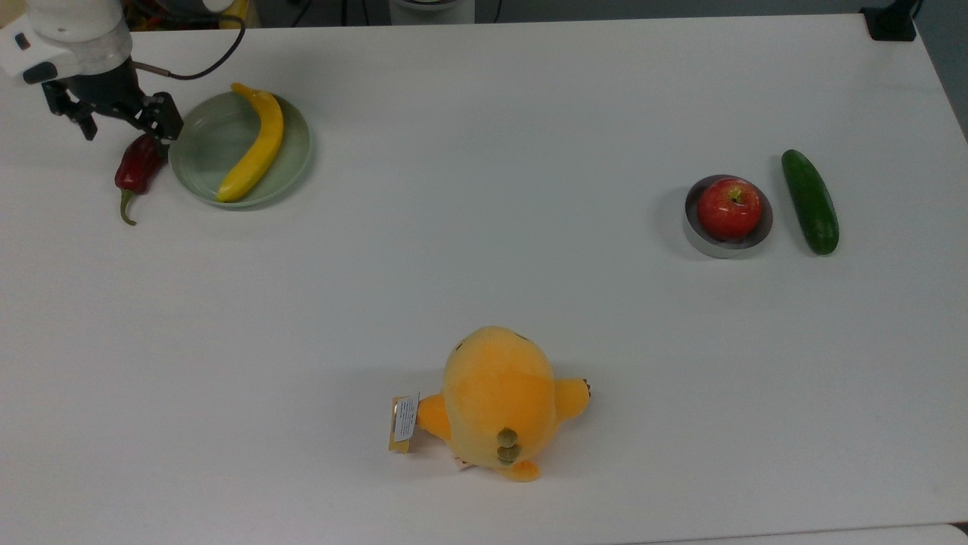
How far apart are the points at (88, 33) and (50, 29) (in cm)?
3.3
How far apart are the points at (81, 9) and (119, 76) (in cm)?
10.5
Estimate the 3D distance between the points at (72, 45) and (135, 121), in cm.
14.5
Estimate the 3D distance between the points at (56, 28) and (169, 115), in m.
0.165
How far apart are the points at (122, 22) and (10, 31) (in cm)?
10.5
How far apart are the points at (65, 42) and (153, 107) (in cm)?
13.8
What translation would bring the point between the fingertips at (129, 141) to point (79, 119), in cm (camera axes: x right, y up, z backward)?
-3.7, 1.8, 4.8
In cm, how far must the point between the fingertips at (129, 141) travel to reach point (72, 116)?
7.1
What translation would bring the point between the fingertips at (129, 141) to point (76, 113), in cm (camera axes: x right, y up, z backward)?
-3.5, 2.3, 5.7
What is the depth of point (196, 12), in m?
0.685
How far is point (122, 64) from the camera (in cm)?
74.0
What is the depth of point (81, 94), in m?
0.749
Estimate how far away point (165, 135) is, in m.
0.844
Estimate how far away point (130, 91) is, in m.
0.771
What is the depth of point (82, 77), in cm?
72.3
